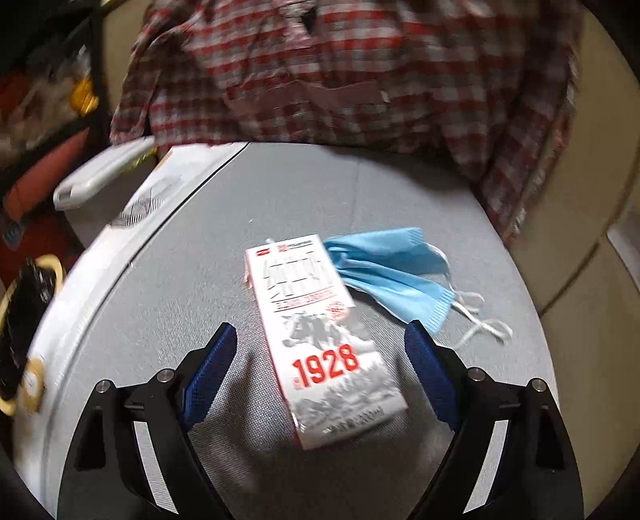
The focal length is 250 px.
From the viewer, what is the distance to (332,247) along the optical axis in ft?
0.518

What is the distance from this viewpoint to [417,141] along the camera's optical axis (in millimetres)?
340

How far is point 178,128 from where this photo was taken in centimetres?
41.0

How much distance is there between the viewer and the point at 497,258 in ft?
0.689

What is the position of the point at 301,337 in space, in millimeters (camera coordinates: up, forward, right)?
(-35, 111, -9)

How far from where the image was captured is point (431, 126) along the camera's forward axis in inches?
11.90

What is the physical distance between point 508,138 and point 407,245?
23.0cm

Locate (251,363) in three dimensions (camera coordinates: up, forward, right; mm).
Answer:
(-62, 138, -42)

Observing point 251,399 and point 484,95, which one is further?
point 484,95

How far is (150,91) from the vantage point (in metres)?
0.324

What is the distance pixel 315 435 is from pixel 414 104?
0.354m

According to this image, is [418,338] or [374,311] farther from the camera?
[374,311]

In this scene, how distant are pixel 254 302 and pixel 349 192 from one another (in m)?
0.175

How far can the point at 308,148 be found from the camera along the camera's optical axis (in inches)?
14.71

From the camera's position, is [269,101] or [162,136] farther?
[162,136]

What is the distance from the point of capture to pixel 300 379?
0.097 m

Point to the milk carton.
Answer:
[320, 340]

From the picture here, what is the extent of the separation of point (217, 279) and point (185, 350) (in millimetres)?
64
